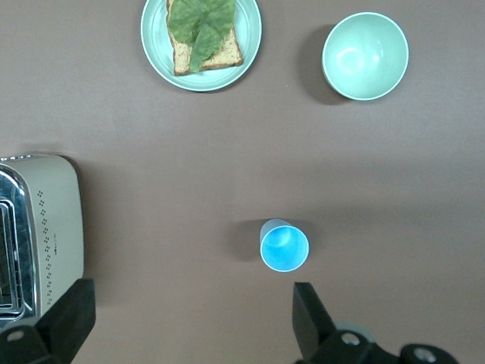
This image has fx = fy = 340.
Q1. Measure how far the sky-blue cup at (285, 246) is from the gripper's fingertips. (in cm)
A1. ~44.8 centimeters

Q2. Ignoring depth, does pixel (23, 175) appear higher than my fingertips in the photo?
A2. yes

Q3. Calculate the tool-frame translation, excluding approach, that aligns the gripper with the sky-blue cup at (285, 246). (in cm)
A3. right by 13.1 centimeters and down by 10.2 centimeters

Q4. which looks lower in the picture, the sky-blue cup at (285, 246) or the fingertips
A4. the fingertips

